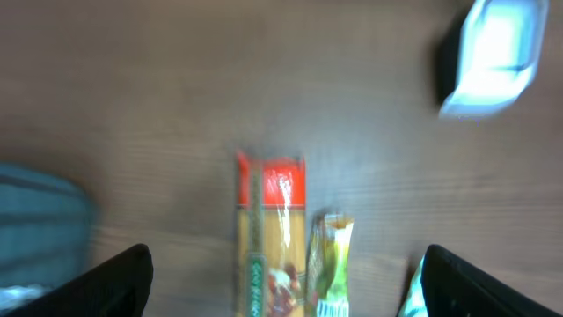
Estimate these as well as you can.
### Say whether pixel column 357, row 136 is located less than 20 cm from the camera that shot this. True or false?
False.

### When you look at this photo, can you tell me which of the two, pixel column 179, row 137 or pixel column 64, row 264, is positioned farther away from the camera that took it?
Pixel column 179, row 137.

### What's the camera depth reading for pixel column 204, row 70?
38.4 cm.

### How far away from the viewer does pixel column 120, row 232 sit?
34.8 cm.

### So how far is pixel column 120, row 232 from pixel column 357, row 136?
32.5 cm.

